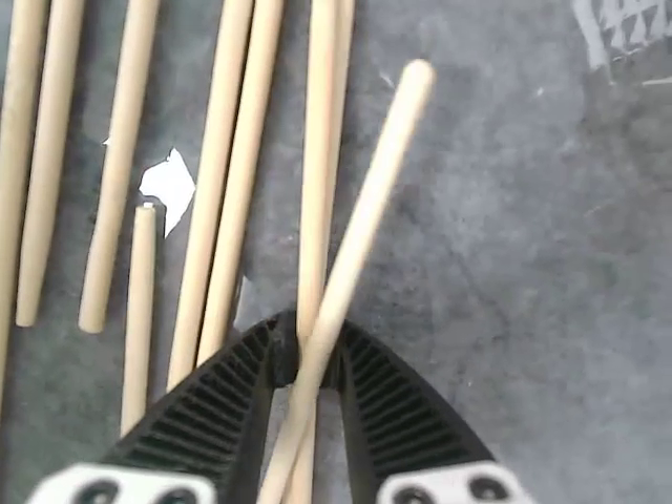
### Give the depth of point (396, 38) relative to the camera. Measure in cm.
10.1

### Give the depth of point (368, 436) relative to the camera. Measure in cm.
8.9

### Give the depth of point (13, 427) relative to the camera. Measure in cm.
12.6

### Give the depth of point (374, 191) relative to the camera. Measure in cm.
10.1

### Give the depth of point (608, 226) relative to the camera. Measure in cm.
11.0

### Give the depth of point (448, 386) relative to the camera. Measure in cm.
12.1

